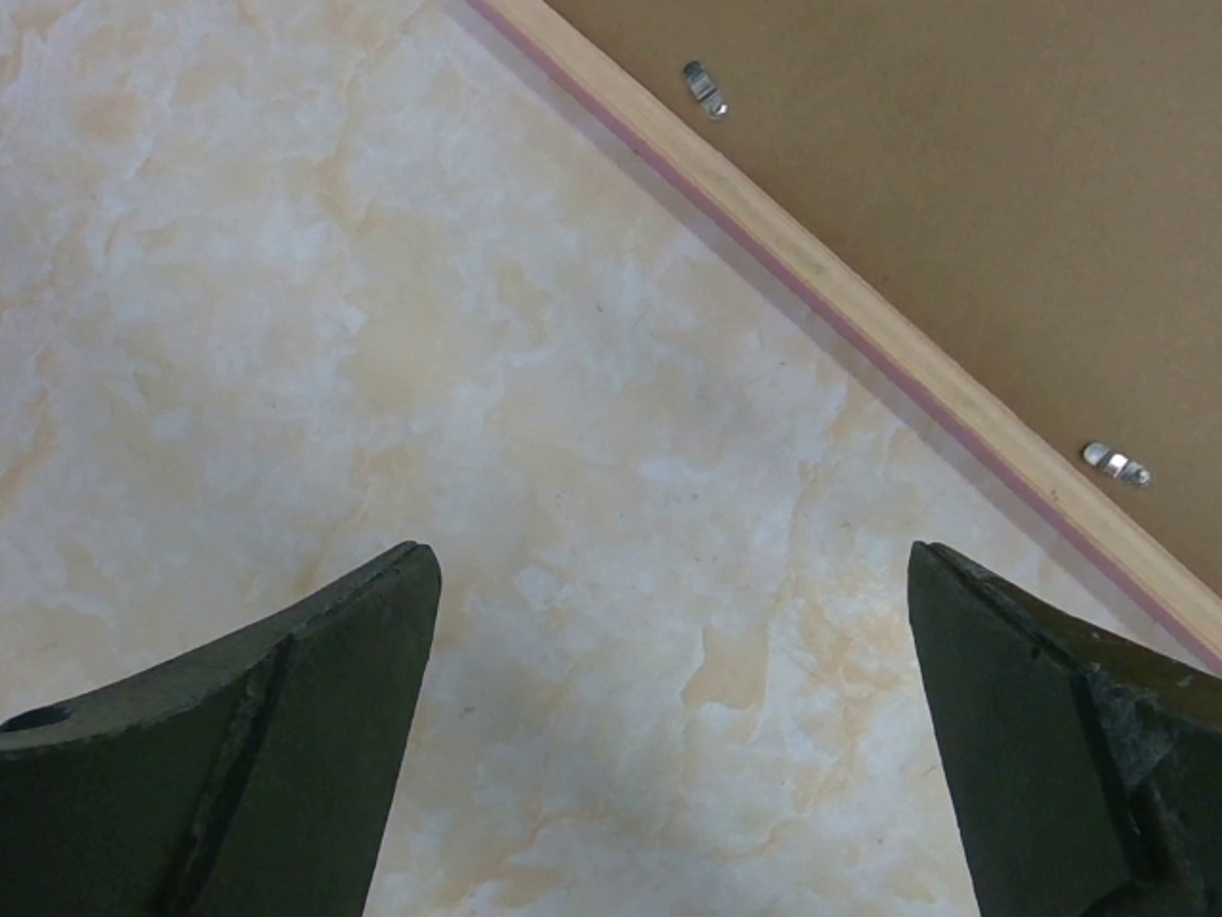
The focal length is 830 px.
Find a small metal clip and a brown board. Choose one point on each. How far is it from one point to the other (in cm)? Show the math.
Small metal clip: at (699, 81), depth ≈ 31.3 cm
Brown board: at (1137, 191), depth ≈ 29.4 cm
Offset across the image ≈ 16.4 cm
Depth offset = 31.3 - 29.4 = 1.9 cm
Straight-line distance = √(offset across the image² + depth offset²) = √(16.4² + 1.9²) = 16.5 cm
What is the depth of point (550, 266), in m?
0.32
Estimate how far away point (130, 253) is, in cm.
33.6
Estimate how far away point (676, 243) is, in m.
0.32
